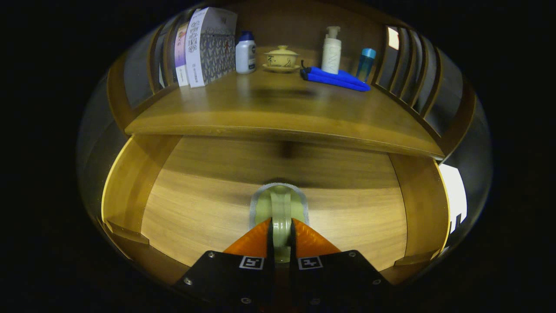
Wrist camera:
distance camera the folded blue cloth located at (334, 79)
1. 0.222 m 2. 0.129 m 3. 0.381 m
1
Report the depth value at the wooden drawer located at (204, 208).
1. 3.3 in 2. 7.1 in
2
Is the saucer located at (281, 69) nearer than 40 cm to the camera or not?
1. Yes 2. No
1
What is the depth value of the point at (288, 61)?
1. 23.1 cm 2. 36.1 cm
1
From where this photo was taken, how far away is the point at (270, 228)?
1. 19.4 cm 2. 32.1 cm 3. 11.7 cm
3
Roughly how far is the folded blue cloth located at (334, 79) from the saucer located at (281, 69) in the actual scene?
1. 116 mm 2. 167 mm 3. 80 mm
1
